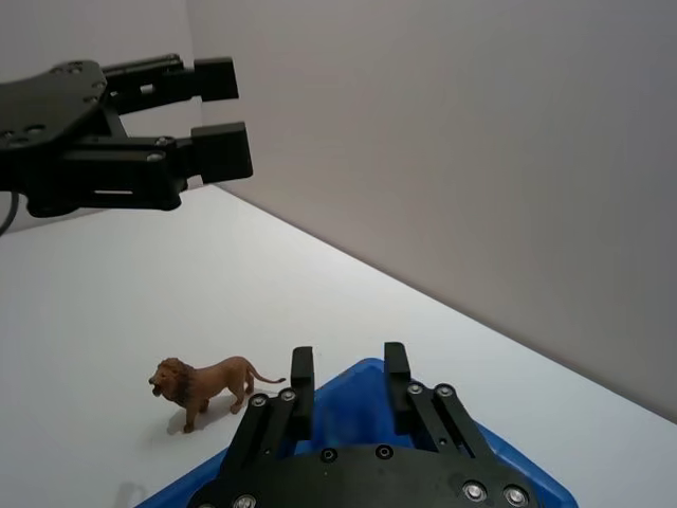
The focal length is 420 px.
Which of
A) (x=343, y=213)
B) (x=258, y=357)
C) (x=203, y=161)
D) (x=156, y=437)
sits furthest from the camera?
(x=343, y=213)

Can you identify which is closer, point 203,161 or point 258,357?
point 203,161

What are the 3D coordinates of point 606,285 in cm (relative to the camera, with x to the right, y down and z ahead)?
(25.7, 2.9, 39.3)

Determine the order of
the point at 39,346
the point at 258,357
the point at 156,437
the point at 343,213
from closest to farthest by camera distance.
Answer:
the point at 156,437
the point at 258,357
the point at 39,346
the point at 343,213

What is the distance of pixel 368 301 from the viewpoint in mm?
549

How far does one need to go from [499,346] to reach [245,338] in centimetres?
29.2

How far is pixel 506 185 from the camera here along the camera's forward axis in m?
0.441

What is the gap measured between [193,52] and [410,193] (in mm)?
615

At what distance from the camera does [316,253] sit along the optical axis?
0.657 meters

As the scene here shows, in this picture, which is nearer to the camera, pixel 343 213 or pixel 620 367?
pixel 620 367

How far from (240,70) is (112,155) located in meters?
0.687

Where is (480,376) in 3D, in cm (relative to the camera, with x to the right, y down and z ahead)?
(14.9, 12.6, 42.8)

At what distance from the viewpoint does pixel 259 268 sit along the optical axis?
2.051 feet

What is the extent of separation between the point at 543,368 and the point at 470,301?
11.7 cm

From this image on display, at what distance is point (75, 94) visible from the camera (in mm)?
164

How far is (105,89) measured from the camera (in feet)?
0.556

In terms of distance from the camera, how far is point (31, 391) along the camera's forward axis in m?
0.437

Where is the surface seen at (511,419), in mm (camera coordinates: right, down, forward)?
(161, 152, 381)

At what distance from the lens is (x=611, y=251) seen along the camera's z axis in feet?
1.247

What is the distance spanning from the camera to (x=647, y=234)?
13.91 inches

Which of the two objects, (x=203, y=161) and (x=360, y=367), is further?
(x=360, y=367)

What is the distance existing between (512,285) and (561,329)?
6.7 cm

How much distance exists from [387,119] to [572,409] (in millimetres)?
382
